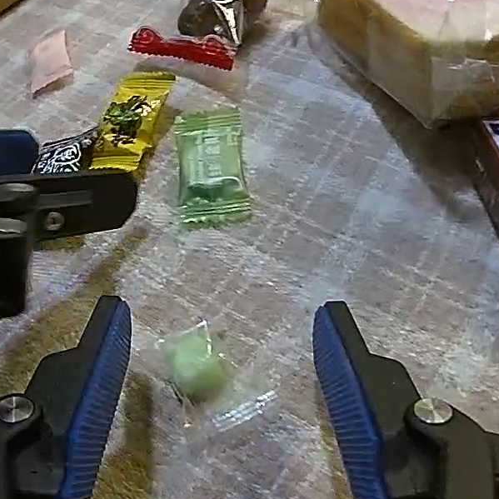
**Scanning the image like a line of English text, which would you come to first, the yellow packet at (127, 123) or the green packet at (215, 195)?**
the yellow packet

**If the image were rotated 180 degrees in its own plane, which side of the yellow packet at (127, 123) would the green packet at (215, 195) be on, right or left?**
left

